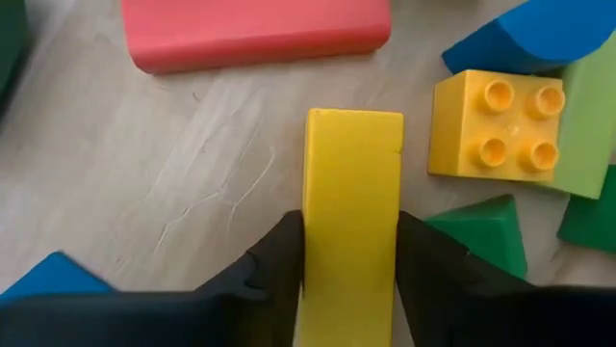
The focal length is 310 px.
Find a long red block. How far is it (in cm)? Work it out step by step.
Position in the image: (254, 35)
Edges: (127, 37), (389, 37)
Size in pixels = 389 - 127 = 262 px
Actual size ≈ 7.9 cm
Distance from the camera = focal length * actual size / size in pixels = 310 * 7.9 / 262 = 9.3 cm
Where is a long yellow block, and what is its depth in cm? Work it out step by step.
Position in the image: (350, 193)
Edges: (304, 227), (396, 232)
Size in pixels = sqrt((396 - 304)^2 + (232 - 227)^2) = 92 px
Actual size ≈ 2.7 cm
Distance from the camera = focal length * actual size / size in pixels = 310 * 2.7 / 92 = 9.1 cm
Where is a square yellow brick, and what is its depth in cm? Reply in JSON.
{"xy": [496, 125], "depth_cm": 9.3}
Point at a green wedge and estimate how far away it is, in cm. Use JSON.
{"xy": [485, 231], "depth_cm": 9.3}
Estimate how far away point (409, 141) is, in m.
0.110
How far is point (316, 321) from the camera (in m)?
0.097
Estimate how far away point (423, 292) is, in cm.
7.4
